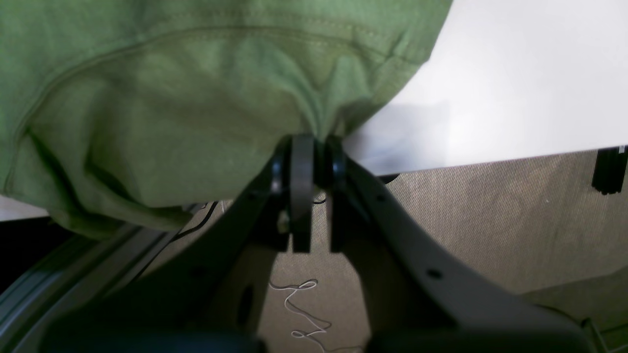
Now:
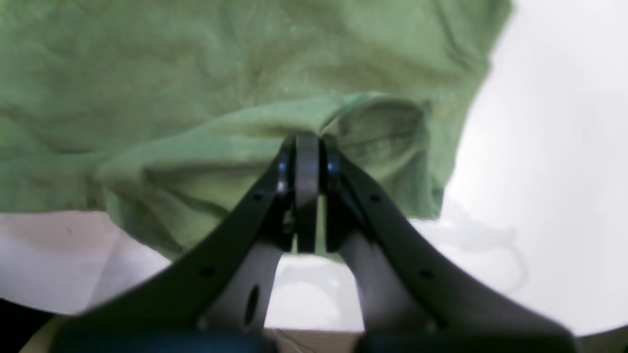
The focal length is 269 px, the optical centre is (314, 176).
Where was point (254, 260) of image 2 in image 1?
on the gripper
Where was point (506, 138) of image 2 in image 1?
out of view
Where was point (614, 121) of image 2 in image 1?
out of view
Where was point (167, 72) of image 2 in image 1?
out of view
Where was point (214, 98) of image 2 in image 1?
out of view
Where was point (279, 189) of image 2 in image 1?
on the gripper
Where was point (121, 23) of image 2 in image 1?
out of view
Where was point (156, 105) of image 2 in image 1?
out of view
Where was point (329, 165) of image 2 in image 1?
on the gripper
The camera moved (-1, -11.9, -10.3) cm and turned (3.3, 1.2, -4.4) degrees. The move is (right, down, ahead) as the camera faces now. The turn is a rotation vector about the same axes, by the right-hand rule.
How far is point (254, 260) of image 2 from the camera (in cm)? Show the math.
In image 1: it moves with the camera, so can't triangulate
Depth: about 6.9 cm
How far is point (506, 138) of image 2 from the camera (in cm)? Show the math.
In image 1: out of view, so can't triangulate
Depth: about 15.0 cm
